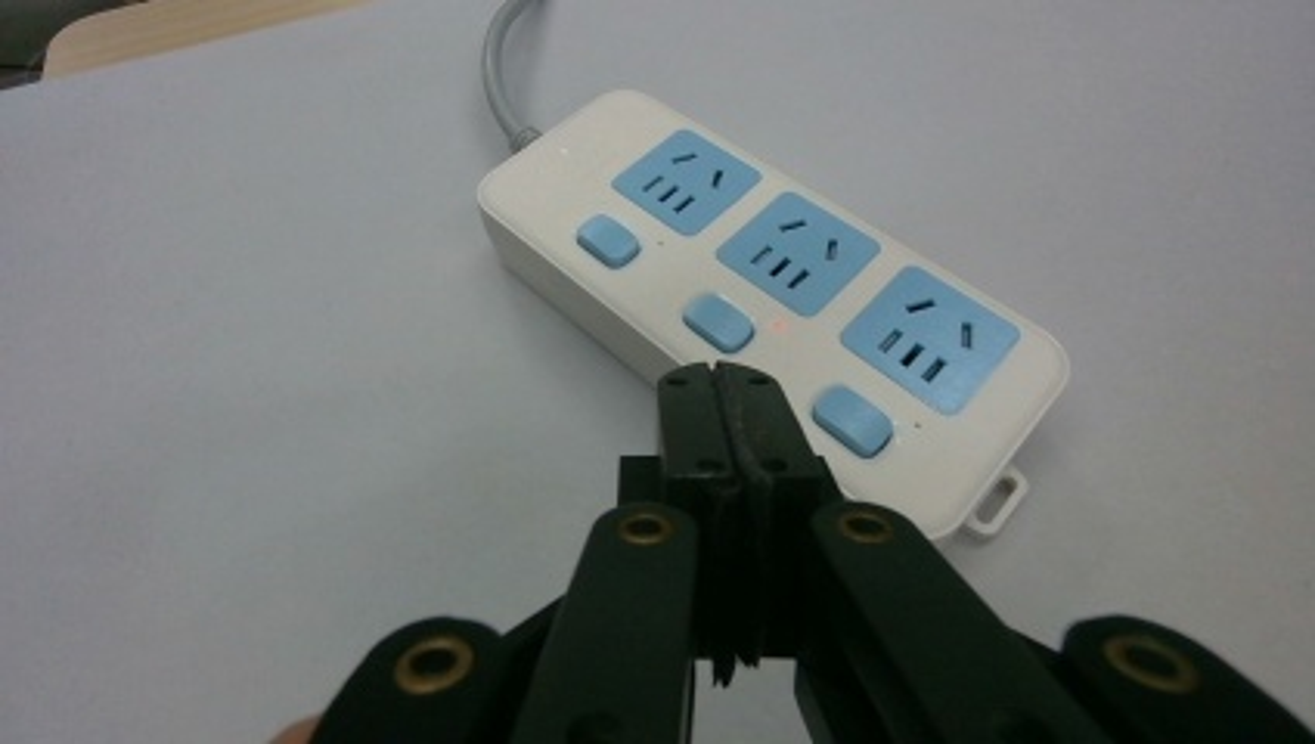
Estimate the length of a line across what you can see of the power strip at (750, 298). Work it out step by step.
Real size ≈ 16.4 cm
Edges: (512, 158), (1011, 452)
Size in pixels = √((1011 − 512)² + (452 − 158)²) = 579 px
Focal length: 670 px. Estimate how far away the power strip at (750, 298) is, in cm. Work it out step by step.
Distance = focal length × real size ÷ size in pixels = 670 × 16.4 ÷ 579 = 19.0 cm
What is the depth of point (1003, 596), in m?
0.166
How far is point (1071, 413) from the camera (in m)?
0.190
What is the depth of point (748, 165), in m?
0.204
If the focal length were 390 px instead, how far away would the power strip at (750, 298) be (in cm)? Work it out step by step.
Distance = focal length × real size ÷ size in pixels = 390 × 16.4 ÷ 579 = 11.0 cm
